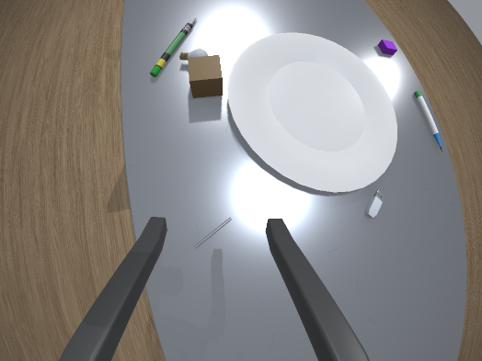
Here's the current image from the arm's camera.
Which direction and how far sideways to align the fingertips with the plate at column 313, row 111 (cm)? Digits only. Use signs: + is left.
-12.6
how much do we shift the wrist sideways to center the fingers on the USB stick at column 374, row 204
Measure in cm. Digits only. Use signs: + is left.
-20.0
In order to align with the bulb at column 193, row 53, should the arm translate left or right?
left
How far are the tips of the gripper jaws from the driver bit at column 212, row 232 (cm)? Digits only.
13.5
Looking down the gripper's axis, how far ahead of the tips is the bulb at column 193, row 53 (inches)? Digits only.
9.3
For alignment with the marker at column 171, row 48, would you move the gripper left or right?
left
